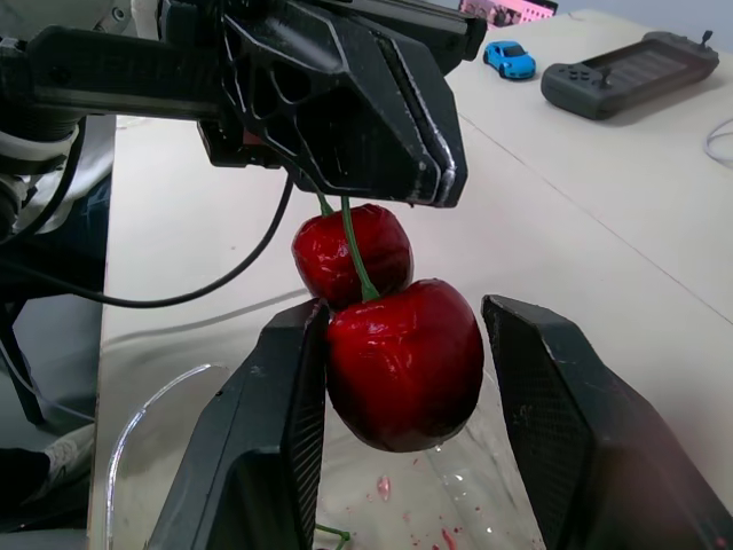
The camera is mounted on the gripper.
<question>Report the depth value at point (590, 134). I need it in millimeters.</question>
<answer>451 mm</answer>
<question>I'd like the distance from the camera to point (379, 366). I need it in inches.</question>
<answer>3 in</answer>
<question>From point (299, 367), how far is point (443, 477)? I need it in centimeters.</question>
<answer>19 cm</answer>
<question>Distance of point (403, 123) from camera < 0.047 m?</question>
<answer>no</answer>
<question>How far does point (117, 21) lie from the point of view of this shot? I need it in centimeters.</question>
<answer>17 cm</answer>
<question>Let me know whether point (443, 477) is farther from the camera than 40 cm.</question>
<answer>no</answer>
